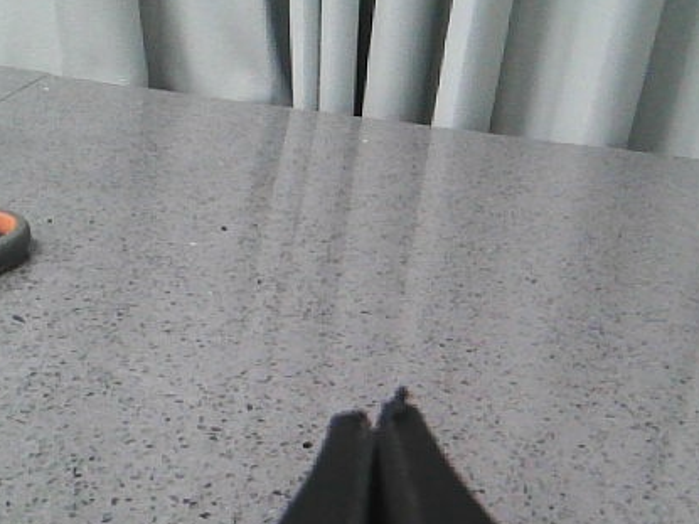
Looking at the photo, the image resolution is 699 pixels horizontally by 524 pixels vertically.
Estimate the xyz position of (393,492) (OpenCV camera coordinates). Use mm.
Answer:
(5, 25, 89)

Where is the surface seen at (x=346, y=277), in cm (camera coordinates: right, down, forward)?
(-0.2, 0.7, 38.0)

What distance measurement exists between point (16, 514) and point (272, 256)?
0.612 ft

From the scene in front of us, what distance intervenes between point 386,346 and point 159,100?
370 mm

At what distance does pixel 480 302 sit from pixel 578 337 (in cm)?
4.6

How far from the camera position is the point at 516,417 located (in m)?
0.29

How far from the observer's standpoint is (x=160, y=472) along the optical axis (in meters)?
0.24

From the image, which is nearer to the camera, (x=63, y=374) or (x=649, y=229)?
(x=63, y=374)

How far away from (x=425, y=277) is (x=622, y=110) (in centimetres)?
35.7

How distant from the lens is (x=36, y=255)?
365mm

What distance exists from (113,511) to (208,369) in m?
0.07

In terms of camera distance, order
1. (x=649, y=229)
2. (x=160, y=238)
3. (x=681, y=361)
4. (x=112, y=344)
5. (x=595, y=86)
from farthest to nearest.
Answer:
(x=595, y=86), (x=649, y=229), (x=160, y=238), (x=681, y=361), (x=112, y=344)

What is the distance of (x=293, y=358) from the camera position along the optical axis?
1.018ft

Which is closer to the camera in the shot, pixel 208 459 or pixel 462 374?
pixel 208 459

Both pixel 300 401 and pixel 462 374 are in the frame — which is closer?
pixel 300 401

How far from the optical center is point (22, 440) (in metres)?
0.25

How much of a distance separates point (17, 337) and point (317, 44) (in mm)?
417

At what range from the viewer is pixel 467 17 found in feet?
2.09

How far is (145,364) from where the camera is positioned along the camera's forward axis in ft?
0.97

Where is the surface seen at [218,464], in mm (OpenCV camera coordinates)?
(-39, 61, 251)

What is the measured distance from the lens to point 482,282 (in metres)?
0.39

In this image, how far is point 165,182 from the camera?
18.46 inches

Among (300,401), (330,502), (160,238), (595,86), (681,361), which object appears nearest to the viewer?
(330,502)
